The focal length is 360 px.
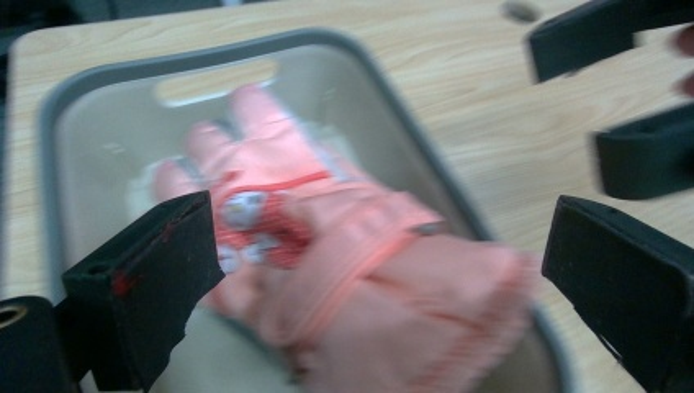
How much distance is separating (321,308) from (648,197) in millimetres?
100

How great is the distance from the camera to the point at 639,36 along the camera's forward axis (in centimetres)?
14.0

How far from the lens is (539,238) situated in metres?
0.286

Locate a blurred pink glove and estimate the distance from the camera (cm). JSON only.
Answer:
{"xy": [352, 264], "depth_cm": 11.9}

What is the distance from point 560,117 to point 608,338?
0.351 meters

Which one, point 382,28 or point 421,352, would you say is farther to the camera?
point 382,28

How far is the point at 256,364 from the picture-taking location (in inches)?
8.48

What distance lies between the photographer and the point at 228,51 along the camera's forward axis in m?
0.230

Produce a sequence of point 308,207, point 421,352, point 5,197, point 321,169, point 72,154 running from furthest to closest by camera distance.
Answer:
point 5,197, point 72,154, point 321,169, point 308,207, point 421,352

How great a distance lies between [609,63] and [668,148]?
17.06 inches

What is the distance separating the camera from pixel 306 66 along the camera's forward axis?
0.265m

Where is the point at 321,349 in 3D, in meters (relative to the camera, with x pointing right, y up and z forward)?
(-0.009, -0.051, 0.119)

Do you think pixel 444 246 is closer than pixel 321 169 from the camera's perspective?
Yes

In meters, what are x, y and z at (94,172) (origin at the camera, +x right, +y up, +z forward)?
(-0.156, 0.015, 0.217)

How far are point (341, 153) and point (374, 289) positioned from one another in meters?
0.199

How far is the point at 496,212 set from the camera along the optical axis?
294 millimetres

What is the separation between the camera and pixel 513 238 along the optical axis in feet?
0.928

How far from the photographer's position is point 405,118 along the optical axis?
0.718 feet
